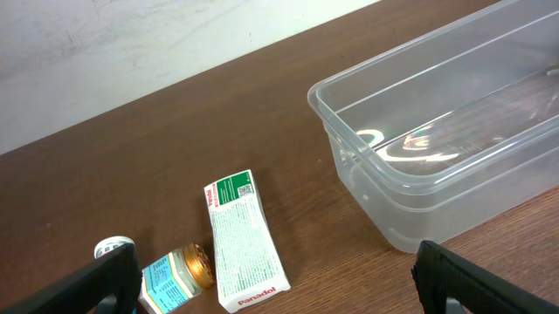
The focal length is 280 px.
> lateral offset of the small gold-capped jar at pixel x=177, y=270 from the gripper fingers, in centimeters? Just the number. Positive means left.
7.6
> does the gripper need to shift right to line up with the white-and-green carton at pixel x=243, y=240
No.
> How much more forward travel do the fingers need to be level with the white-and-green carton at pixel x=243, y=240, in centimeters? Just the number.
10.4
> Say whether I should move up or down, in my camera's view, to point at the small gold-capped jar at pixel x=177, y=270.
down
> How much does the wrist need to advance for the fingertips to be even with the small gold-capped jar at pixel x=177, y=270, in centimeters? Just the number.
8.0
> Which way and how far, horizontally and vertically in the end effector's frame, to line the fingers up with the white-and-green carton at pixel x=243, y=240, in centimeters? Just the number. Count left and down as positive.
3.0, 8.8
